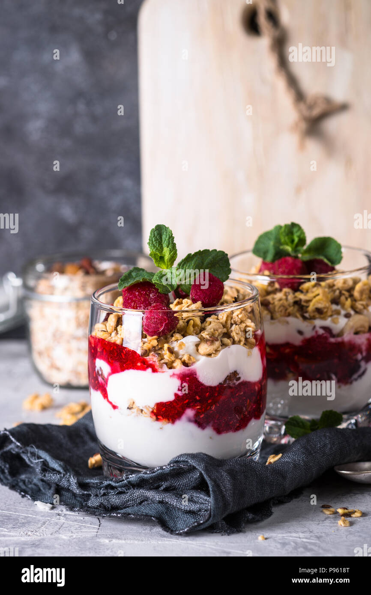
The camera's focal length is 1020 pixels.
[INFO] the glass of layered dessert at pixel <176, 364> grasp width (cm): 8
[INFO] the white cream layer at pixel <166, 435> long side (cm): 8
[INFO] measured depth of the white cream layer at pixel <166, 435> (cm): 47
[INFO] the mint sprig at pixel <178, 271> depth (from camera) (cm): 49
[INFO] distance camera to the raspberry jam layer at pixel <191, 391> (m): 0.47
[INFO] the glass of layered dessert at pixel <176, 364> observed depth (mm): 463
